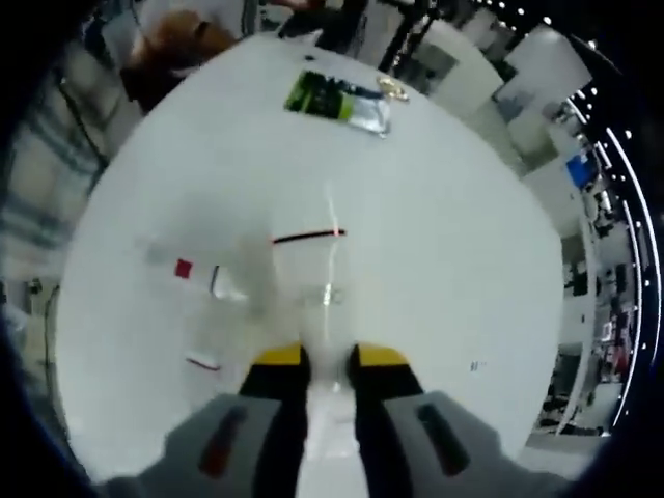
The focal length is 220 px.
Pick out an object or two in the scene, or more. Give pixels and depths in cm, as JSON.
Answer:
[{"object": "table", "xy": [467, 239], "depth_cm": 28.0}]

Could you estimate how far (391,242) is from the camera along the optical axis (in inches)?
9.41

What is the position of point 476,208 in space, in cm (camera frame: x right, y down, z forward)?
(24.5, -6.7, 30.6)

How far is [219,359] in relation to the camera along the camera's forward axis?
0.533 ft

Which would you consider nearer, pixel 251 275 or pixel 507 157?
pixel 251 275

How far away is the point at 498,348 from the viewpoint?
25.9cm

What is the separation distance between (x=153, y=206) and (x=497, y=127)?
3.526 metres

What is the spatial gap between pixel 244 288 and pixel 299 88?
0.940 feet

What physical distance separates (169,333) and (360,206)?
0.796 ft

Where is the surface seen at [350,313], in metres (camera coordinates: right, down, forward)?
(0.017, 0.065, 0.206)

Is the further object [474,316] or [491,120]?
[491,120]

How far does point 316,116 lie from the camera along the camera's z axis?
25.4cm

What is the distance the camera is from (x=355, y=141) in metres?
0.261

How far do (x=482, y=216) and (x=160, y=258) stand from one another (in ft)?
1.501

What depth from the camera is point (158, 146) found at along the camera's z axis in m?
0.185

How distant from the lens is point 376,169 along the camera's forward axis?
258mm

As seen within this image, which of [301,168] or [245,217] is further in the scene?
[301,168]

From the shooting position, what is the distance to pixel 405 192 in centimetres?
26.3
